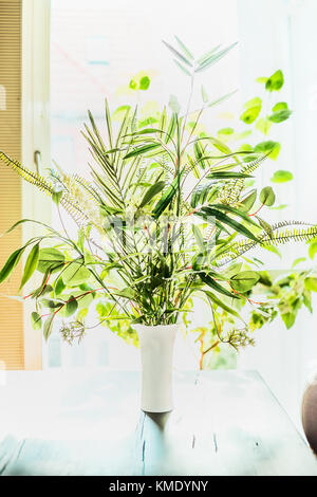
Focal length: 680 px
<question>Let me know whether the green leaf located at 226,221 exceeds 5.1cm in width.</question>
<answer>no</answer>
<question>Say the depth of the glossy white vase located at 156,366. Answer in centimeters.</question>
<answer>about 184.7cm</answer>
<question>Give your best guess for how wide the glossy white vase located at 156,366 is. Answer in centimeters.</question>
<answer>about 8.3cm</answer>
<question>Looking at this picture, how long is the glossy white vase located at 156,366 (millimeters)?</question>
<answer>about 233mm</answer>
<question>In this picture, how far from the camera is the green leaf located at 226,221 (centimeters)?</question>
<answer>about 173.6cm</answer>
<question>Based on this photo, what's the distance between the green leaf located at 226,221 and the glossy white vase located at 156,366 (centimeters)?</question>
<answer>about 44.1cm</answer>
